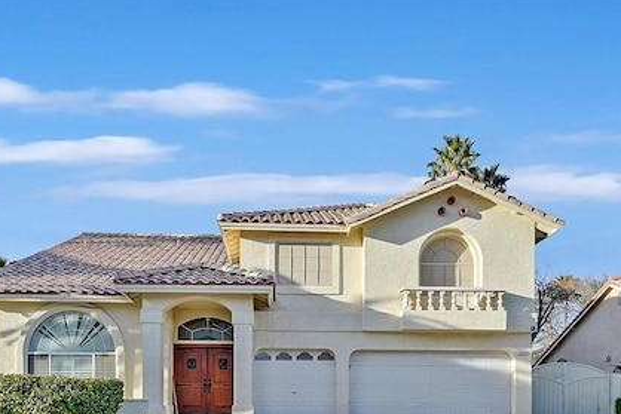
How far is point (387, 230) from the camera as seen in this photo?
1209 inches

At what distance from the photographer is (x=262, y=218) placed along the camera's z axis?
3035 centimetres

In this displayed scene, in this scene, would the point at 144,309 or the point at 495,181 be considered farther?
the point at 495,181

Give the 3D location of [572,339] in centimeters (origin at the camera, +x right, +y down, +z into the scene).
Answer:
(994, 501, 4241)

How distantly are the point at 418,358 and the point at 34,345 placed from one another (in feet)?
34.4

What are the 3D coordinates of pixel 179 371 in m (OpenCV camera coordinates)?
(-3.59, 4.51, 30.59)

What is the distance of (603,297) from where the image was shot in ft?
131

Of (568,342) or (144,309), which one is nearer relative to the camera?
(144,309)

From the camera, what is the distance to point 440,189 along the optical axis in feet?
100

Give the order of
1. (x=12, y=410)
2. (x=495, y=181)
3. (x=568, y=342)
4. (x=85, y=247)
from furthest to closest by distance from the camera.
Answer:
(x=495, y=181), (x=568, y=342), (x=85, y=247), (x=12, y=410)

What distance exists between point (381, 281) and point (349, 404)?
3.53 metres

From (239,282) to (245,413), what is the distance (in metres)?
3.44

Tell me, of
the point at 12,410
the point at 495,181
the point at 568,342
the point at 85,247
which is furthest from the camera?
the point at 495,181

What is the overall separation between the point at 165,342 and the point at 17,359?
408 cm

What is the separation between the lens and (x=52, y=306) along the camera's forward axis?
30186mm

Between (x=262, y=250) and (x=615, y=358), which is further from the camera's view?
(x=615, y=358)

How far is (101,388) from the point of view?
28145 mm

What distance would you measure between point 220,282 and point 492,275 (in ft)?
25.3

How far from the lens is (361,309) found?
1212 inches

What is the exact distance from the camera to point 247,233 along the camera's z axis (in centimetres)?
3051

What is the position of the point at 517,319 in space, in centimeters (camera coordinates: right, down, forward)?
(572, 311, 3087)

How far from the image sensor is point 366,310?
30.6 meters

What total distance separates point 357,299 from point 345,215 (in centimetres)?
233
